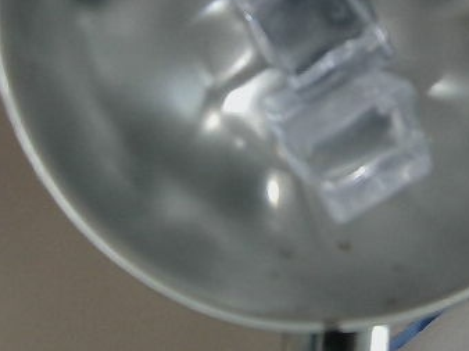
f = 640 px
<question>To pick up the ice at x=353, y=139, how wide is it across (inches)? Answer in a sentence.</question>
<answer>The width of the ice at x=353, y=139 is 1.1 inches.</answer>
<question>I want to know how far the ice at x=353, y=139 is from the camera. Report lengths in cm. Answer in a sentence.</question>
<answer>The camera is separated from the ice at x=353, y=139 by 12.2 centimetres.</answer>
